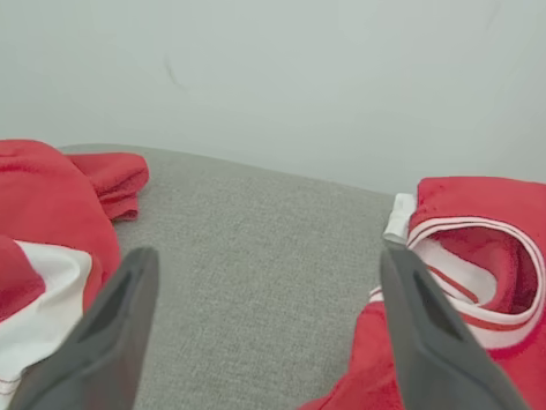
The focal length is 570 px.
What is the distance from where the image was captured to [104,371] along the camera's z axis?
7.7 centimetres

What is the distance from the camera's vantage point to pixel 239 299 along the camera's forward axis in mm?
288

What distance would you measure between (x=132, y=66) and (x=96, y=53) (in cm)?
4.1

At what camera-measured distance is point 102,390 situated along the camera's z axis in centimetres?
7.7

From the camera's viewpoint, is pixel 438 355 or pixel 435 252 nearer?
pixel 438 355

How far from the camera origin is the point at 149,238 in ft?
1.08

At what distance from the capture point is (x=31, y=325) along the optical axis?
0.23 meters

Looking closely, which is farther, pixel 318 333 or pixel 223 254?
pixel 223 254

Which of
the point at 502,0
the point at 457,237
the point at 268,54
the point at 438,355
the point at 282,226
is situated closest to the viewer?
the point at 438,355

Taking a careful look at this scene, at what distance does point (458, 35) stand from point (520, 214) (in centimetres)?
26.6

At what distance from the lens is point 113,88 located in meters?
0.61

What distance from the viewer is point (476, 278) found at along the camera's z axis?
29.8 cm

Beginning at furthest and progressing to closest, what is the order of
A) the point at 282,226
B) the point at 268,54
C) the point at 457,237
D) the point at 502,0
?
the point at 268,54 > the point at 502,0 > the point at 282,226 > the point at 457,237

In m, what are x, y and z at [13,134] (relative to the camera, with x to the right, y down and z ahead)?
(-0.306, -0.084, 0.665)

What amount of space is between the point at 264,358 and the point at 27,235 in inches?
5.56

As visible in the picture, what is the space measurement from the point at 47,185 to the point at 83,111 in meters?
0.33

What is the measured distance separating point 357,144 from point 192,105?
0.585 feet

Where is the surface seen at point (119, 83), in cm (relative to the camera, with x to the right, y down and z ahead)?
(-16.4, -13.0, 61.1)

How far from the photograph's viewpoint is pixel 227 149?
2.013 feet

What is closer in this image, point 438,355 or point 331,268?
point 438,355

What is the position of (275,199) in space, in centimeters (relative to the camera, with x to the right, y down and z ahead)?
(0.2, -0.4, 39.8)

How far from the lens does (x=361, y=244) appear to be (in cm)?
35.2

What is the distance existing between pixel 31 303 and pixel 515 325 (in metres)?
0.21
